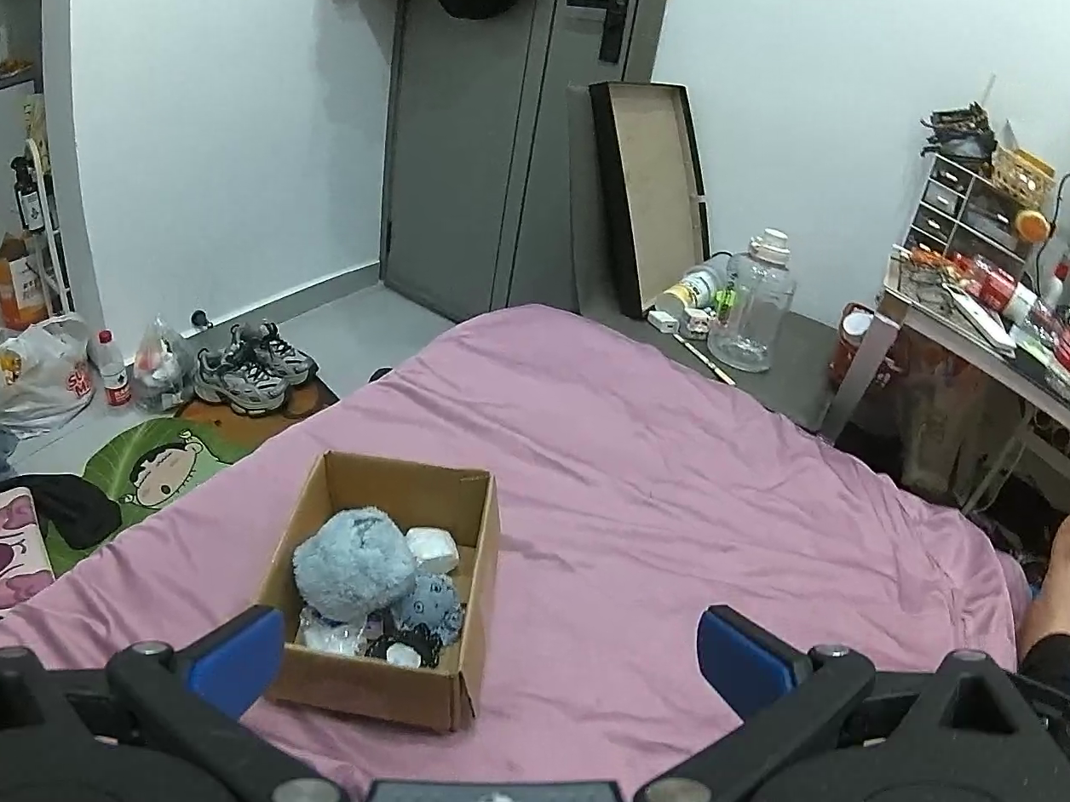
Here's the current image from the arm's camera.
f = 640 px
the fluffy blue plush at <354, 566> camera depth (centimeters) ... 44.8
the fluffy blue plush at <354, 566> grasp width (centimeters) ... 9.1
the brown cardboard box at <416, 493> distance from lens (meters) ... 0.561
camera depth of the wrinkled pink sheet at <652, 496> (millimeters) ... 675
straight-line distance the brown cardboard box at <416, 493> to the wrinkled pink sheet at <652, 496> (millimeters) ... 269
